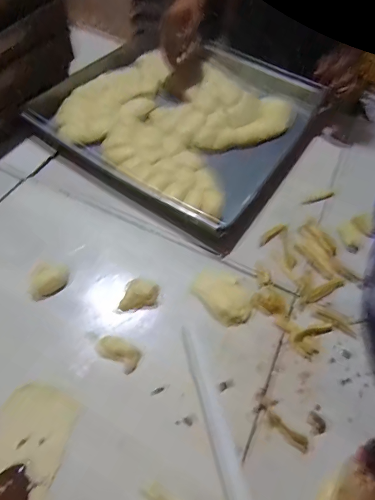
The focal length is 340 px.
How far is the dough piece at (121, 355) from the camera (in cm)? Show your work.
Edges: (99, 338), (137, 365)
True span ≈ 6.1 cm
Span in pixels = sqrt((137 - 99)^2 + (365 - 338)^2) = 47 px
Distance from the camera = focal length * true span / span in pixels = 340 * 6.1 / 47 = 44.1 cm
